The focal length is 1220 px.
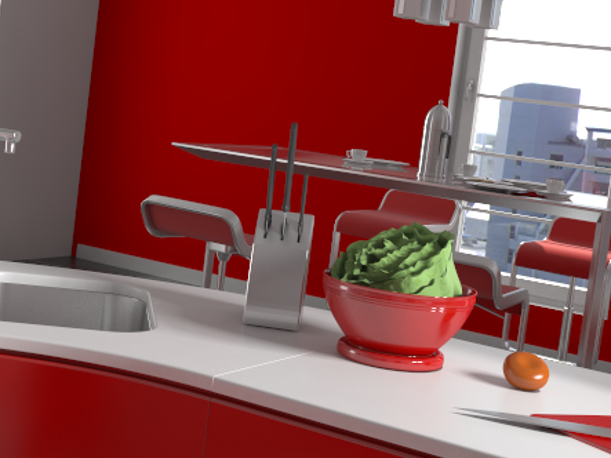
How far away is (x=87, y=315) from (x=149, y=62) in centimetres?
562

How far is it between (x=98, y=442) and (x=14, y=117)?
19.4 feet

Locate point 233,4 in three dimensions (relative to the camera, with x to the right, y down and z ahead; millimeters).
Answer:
(-433, -1352, 7317)

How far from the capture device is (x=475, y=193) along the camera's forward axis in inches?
164

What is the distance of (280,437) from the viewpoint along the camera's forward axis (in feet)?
5.06

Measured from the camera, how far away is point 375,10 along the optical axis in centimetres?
686

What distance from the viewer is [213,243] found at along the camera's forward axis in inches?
164

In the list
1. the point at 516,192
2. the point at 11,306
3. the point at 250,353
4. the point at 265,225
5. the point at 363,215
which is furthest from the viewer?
the point at 363,215

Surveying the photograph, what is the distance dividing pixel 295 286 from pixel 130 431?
16.3 inches

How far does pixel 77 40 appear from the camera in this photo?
770 centimetres

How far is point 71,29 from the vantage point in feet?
25.0

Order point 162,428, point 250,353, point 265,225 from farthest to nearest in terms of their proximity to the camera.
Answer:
1. point 265,225
2. point 250,353
3. point 162,428

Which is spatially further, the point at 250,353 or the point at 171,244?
the point at 171,244

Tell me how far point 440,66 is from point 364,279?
505 cm

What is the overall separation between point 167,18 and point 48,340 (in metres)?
6.09

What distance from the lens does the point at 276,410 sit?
156cm

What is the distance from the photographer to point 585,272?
16.4ft

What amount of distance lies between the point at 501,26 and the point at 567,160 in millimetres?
808

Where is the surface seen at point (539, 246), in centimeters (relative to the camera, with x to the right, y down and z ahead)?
(97, 7, 517)

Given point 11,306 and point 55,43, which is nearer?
point 11,306

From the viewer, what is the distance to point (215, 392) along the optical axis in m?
1.59

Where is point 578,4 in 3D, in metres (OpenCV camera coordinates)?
(1.42, -1.17, 6.43)
